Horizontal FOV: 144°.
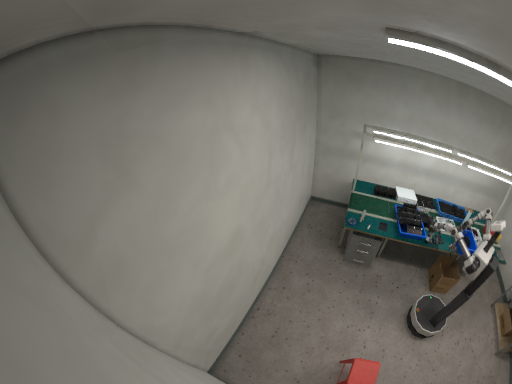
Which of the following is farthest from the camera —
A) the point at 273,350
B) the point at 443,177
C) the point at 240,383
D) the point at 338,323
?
the point at 443,177

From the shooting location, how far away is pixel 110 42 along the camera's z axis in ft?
1.323

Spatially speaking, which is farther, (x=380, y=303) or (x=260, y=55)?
(x=380, y=303)

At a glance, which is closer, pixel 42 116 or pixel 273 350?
pixel 42 116

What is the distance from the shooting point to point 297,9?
1.738ft

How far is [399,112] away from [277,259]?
111.58 inches

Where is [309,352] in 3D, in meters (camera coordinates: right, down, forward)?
(0.588, 1.764, 1.708)

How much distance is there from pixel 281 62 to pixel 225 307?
2176 mm

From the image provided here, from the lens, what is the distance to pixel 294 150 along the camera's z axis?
231.8 centimetres

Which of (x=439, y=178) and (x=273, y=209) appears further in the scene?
(x=439, y=178)

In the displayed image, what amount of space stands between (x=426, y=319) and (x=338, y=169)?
275.5 centimetres

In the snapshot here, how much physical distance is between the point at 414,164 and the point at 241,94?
305.5 cm

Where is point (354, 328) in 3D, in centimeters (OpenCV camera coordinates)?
(116.9, 162.0, 185.1)

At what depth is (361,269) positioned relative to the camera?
2542 millimetres

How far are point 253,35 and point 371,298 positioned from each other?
305.9 centimetres

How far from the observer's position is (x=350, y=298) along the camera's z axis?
2201 millimetres

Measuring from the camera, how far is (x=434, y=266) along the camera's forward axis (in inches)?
81.59

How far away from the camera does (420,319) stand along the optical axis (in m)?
1.500

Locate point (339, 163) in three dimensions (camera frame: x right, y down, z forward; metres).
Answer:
(1.446, -0.493, 3.316)

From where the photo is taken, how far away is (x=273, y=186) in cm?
194.3

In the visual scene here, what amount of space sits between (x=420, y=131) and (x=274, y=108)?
2.476 metres

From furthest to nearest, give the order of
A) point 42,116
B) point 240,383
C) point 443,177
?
point 443,177 → point 240,383 → point 42,116

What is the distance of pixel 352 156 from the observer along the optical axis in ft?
10.271
